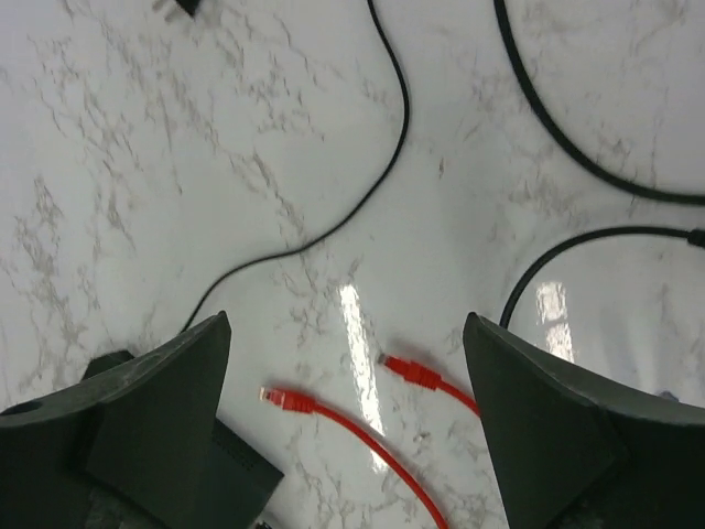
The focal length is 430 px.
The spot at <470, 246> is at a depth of 27.4 cm.
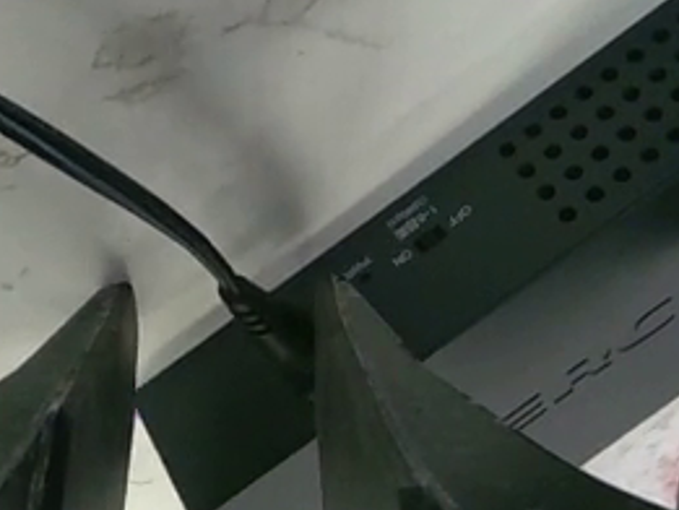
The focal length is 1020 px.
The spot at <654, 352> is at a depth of 20.7 cm.
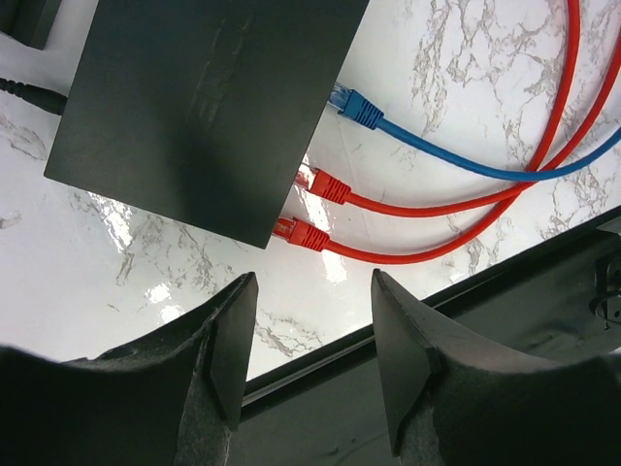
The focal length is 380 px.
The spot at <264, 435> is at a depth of 24.9 cm.
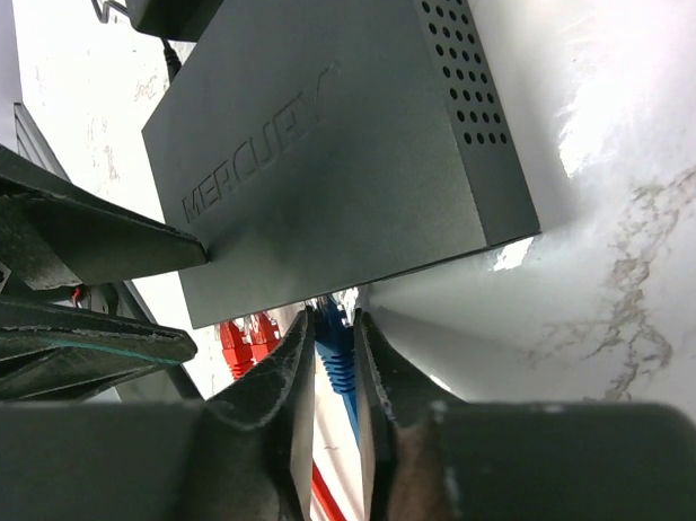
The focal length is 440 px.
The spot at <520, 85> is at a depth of 10.2 cm.
